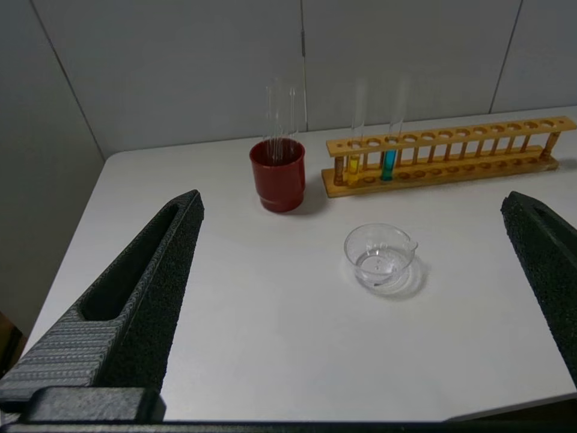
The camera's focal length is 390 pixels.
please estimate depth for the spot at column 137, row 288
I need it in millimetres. 86 mm
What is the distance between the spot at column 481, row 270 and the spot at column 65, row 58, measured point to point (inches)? 28.6 in
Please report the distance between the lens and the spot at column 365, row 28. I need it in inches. 26.1 in
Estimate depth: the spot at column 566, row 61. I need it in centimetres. 72.2 cm
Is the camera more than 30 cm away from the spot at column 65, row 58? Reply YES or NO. YES
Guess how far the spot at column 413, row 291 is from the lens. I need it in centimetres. 46.9 cm
